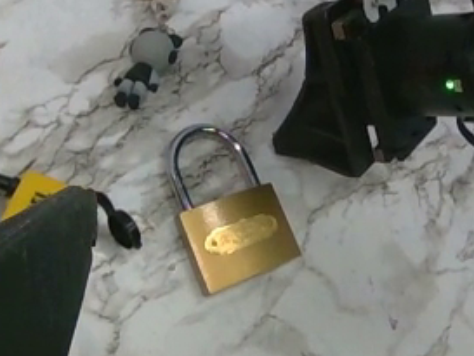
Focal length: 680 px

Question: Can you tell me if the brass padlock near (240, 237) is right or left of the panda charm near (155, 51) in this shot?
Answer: Right

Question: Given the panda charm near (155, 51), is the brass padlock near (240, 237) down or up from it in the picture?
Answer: Down

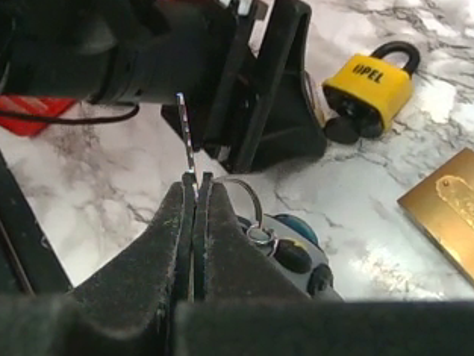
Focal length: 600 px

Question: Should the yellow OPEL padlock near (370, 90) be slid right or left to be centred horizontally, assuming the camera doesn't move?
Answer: Left

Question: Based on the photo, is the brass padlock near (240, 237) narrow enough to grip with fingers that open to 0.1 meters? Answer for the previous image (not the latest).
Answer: Yes

